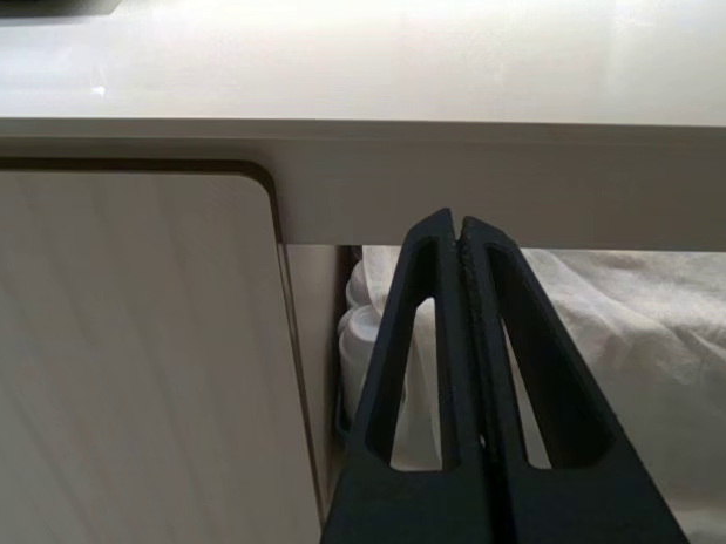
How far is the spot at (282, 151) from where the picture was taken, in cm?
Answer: It's 47.2 cm away.
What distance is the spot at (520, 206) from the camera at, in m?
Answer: About 0.484 m.
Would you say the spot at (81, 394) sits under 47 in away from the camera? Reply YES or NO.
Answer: YES
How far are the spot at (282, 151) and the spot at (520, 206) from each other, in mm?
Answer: Estimated: 154 mm.
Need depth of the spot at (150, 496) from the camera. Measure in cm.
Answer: 75.2 cm, roughly.
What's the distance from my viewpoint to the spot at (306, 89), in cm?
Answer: I'd estimate 47.5 cm.
